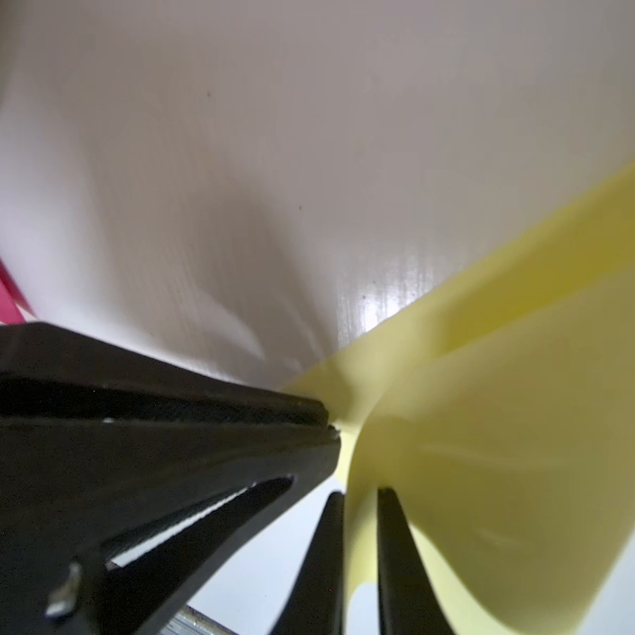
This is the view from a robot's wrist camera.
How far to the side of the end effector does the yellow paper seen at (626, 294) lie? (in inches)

right 2.1 in

